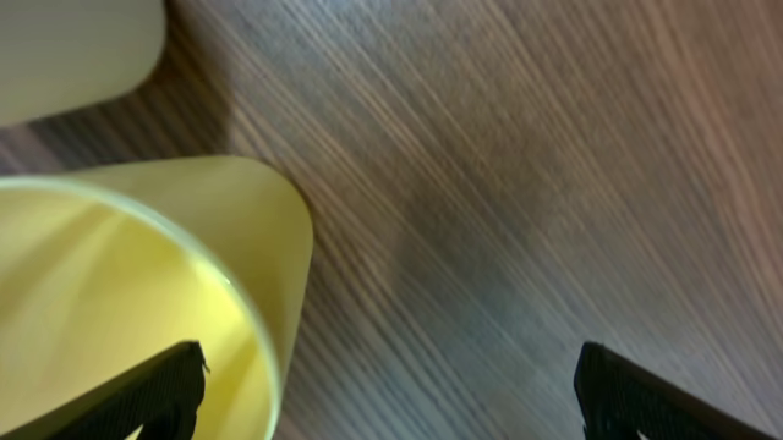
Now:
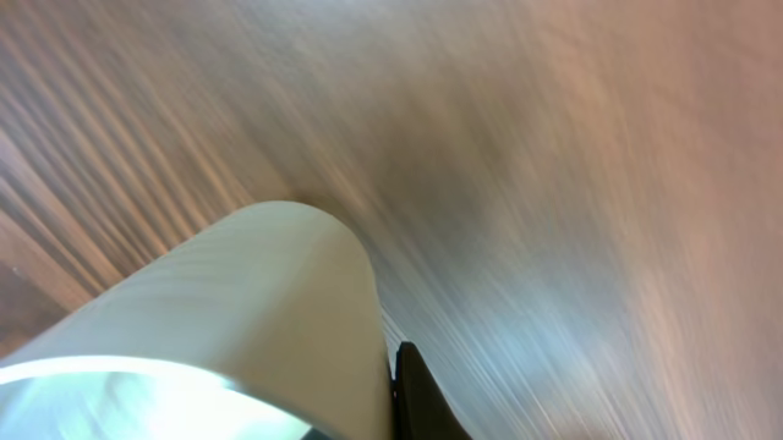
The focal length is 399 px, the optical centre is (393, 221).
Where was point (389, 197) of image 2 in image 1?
[399, 73]
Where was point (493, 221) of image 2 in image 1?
[525, 88]
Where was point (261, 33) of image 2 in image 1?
out of view
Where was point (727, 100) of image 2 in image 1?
out of view
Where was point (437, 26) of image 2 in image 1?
out of view
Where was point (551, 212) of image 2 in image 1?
[593, 66]
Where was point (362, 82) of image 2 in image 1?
out of view
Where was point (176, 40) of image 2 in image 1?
out of view
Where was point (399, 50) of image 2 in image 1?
out of view
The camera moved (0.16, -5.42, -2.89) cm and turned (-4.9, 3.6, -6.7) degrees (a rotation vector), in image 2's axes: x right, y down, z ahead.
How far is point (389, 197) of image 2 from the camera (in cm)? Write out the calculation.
In image 1: (399, 73)
Lens distortion: small
With the camera's turn undone = (399, 73) rotated by (4.9, -3.6, 6.7) degrees = (394, 33)
Disparity in y = 33 - 197 = -164 px
Pixels from centre = 33 - 221 = -188 px
Depth = (focal length · move down - pixels from centre · move ahead) / disparity = (399 · (-5.42) - (-188) · (-2.89)) / (-164) = (-2162.58 - 543.32) / (-164) = -2705.9 / (-164) = 16.5 cm
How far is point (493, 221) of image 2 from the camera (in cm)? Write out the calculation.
In image 1: (525, 88)
Lens distortion: small
With the camera's turn undone = (525, 88) rotated by (4.9, -3.6, 6.7) degrees = (518, 67)
Disparity in y = 67 - 221 = -154 px
Pixels from centre = 67 - 221 = -154 px
Depth = (focal length · move down - pixels from centre · move ahead) / disparity = (399 · (-5.42) - (-154) · (-2.89)) / (-154) = (-2162.58 - 445.06) / (-154) = -2607.64 / (-154) = 16.9 cm
